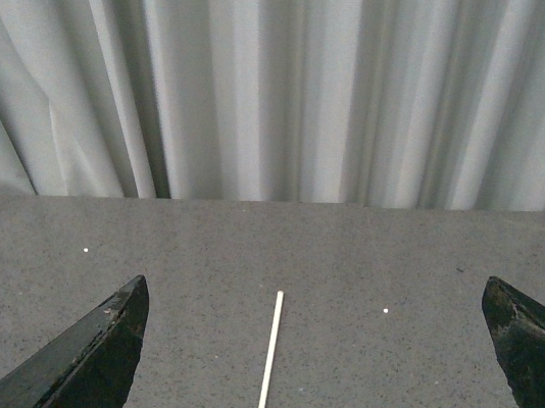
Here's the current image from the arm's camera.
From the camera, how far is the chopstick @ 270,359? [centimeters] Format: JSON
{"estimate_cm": 41.9}

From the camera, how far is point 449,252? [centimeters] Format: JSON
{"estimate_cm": 57.5}

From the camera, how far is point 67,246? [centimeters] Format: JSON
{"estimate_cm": 58.1}

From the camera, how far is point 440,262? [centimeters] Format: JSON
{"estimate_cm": 55.5}

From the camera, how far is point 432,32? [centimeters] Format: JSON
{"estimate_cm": 54.2}

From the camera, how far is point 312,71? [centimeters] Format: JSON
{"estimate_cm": 61.2}

